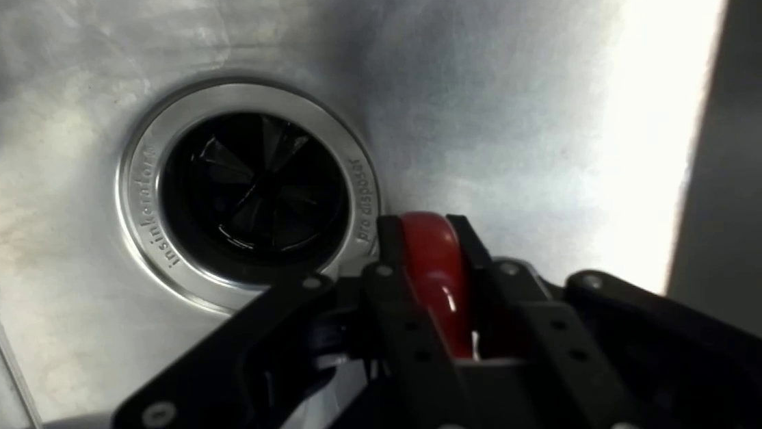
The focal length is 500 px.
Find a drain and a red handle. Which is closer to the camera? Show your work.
Drain: at (249, 191), depth ≈ 25.2 cm
Red handle: at (434, 267), depth ≈ 13.7 cm
Compare the depths: 13.7 < 25.2
Closer: red handle
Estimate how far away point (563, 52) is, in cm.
18.7
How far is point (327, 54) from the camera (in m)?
0.194
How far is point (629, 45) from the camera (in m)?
0.185
